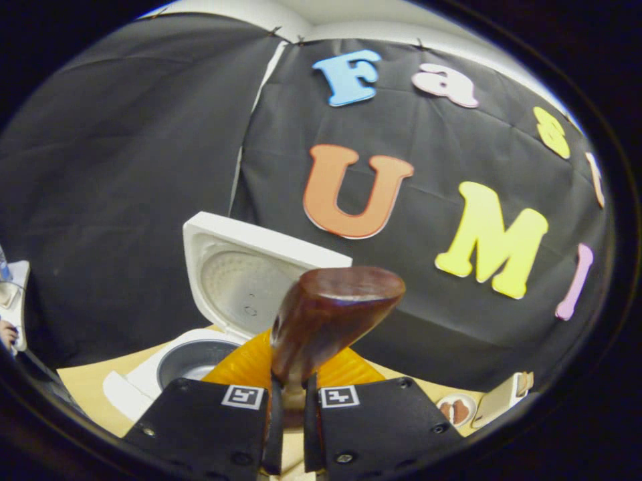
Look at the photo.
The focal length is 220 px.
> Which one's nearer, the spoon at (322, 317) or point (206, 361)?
spoon at (322, 317)
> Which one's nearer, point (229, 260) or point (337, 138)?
point (229, 260)
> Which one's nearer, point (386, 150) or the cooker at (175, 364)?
cooker at (175, 364)
